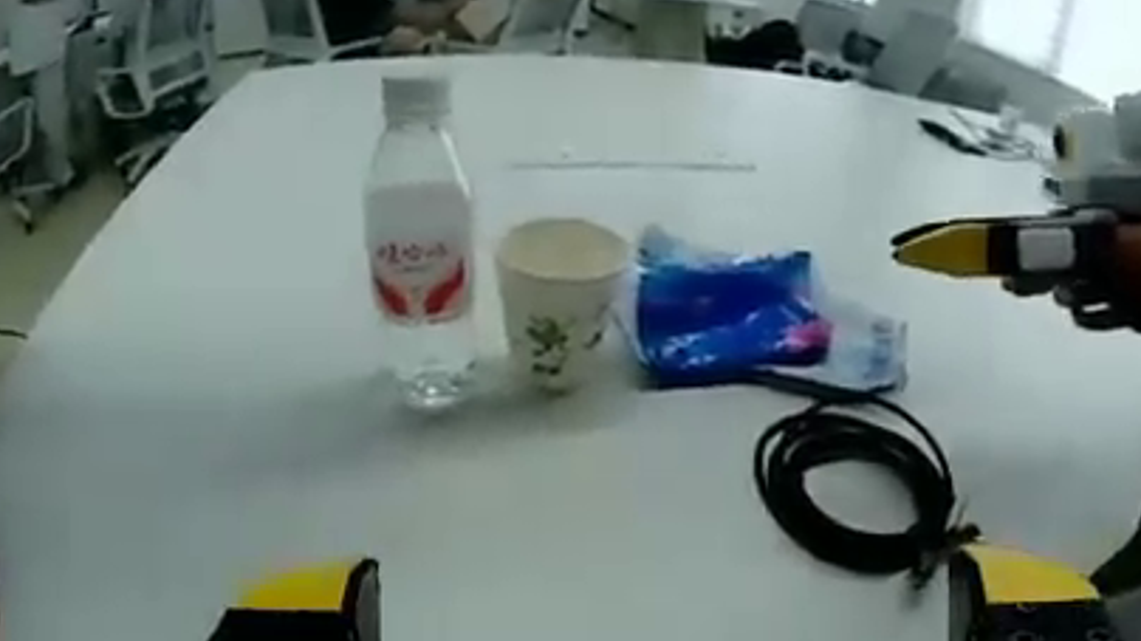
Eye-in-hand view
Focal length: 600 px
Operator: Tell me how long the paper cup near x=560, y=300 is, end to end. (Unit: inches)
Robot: 3.9 in
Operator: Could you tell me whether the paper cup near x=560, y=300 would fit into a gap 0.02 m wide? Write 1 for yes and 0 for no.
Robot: 0
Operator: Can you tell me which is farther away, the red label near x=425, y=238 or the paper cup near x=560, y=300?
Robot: The paper cup
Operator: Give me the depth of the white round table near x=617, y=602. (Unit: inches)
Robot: 9.3 in
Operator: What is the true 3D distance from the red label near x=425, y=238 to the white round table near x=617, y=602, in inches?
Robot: 7.2 in
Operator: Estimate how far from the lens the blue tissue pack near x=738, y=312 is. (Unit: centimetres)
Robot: 39.2 cm
